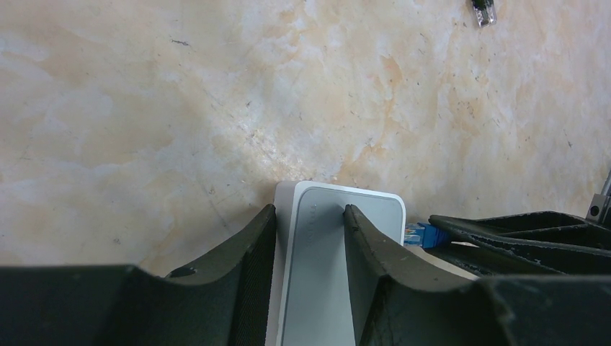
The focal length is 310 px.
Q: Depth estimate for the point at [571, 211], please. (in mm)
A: approximately 309 mm
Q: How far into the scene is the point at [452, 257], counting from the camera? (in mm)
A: approximately 178 mm
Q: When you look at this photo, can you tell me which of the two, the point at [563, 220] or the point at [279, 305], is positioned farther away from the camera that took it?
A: the point at [563, 220]
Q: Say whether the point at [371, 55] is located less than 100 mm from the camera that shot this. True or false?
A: false
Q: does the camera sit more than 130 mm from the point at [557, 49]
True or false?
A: true
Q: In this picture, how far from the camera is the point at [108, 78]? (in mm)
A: approximately 125 mm
